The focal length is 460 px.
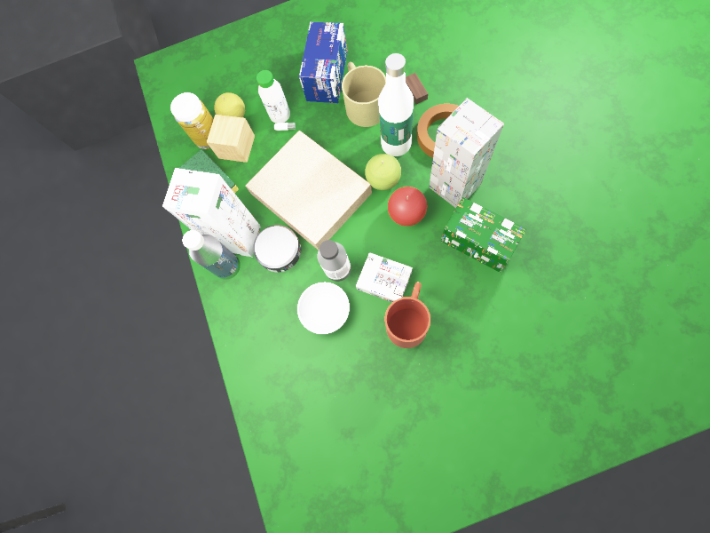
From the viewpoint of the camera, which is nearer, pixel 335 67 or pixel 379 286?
pixel 379 286

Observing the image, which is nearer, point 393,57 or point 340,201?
point 393,57

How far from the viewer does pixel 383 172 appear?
834mm

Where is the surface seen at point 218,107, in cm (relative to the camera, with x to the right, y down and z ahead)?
(-27.4, -31.8, 91.7)

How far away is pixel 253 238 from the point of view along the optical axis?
0.864 metres

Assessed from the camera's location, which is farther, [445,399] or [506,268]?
[506,268]

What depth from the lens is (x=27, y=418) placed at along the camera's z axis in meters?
1.631

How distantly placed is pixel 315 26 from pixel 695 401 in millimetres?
960

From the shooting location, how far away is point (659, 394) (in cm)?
74.4

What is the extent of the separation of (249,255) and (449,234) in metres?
0.373

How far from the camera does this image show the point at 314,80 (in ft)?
2.929

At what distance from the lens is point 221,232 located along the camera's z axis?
752 mm

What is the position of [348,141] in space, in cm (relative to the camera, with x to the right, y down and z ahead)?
(-1.4, -25.3, 92.7)

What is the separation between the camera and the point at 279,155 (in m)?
0.887

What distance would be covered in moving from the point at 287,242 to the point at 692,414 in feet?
2.401

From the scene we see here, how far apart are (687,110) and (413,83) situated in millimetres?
529

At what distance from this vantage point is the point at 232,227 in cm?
76.6
